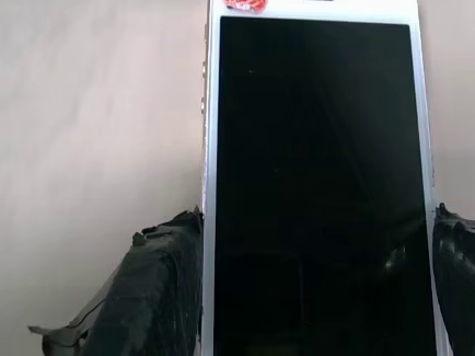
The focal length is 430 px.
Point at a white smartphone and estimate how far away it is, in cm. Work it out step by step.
Location: (325, 352)
Opposite edges: (204, 211), (433, 211)
Apparent size = 433 - 204 = 229 px
Actual size ~ 5.3 cm
Distance = focal length * actual size / apparent size = 430 * 5.3 / 229 = 10.0 cm
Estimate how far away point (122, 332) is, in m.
0.058
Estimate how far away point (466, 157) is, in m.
0.118
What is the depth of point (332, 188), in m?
0.101
